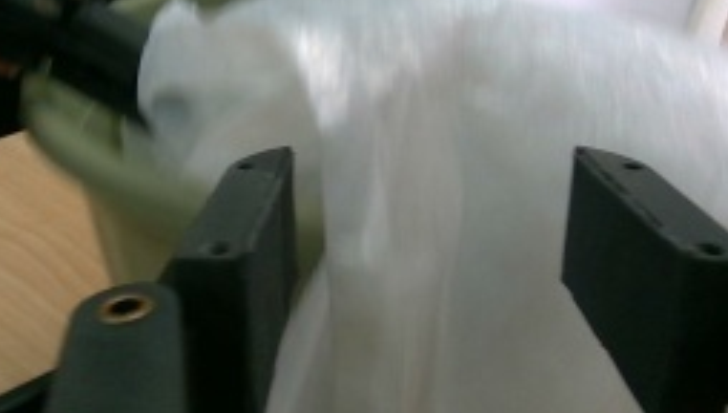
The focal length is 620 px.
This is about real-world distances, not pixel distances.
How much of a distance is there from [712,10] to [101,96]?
207.4 centimetres

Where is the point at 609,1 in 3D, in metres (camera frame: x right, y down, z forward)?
(0.688, -0.575, 1.691)

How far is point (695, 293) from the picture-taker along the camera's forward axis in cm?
7.4

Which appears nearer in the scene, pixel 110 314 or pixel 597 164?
pixel 110 314

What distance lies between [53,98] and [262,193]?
132 mm

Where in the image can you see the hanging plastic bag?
(517, 291)

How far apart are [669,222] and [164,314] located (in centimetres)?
6.4

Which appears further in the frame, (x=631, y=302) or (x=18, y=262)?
(x=18, y=262)

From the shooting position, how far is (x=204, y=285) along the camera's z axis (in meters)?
0.074

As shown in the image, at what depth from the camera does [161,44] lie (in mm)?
170

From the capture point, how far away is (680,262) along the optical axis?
0.243 feet

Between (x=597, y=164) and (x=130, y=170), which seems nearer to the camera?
(x=597, y=164)

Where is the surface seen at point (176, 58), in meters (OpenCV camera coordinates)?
(-0.051, -0.040, 0.169)

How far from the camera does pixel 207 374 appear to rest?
0.078 meters

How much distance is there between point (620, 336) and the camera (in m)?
0.090

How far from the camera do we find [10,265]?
1.351 ft

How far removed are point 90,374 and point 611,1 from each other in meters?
1.875

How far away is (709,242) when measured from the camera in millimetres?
76
